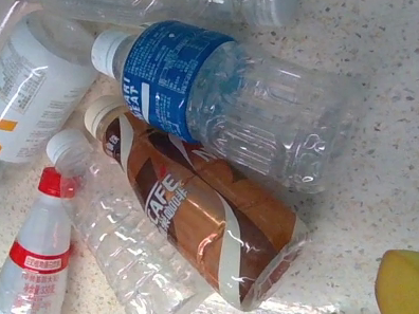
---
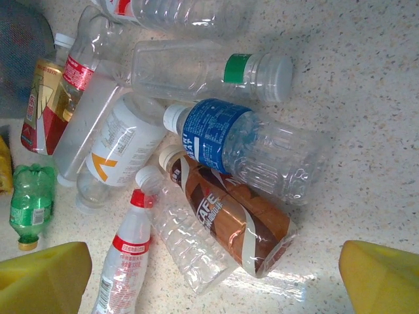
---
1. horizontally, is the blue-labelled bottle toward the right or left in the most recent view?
right
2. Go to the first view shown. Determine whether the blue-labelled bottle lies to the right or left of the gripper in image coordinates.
right
